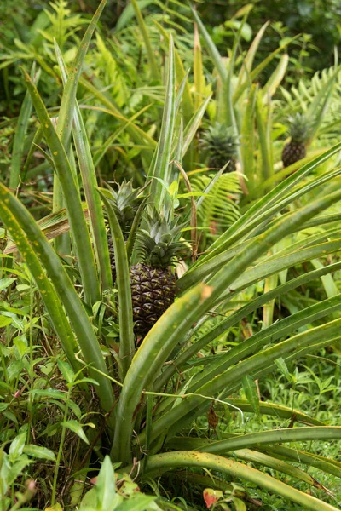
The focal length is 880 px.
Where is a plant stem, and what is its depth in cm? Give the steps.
Location: (60, 450)
Edges: (51, 506), (70, 387)
Size in the image = √((70 - 51)² + (506 - 387)²) = 121 px
Physical size ≈ 21.8 cm
Distance = focal length × physical size / size in the image = 880 × 21.8 / 121 = 158.5 cm
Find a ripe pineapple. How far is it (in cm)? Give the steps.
Location: (155, 271)
Edges: (142, 335), (164, 218)
Size in the image = √((164 - 142)² + (335 - 218)²) = 119 px
Physical size ≈ 24.8 cm
Distance = focal length × physical size / size in the image = 880 × 24.8 / 119 = 183.4 cm
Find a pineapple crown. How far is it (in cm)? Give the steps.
Location: (161, 242)
Edges: (153, 212), (169, 266)
Size in the image = √((169 - 153)² + (266 - 212)²) = 56 px
Physical size ≈ 11.8 cm
Distance = focal length × physical size / size in the image = 880 × 11.8 / 56 = 185.4 cm
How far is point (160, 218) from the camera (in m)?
1.849
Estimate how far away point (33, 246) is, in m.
1.536
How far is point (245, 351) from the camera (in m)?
1.785
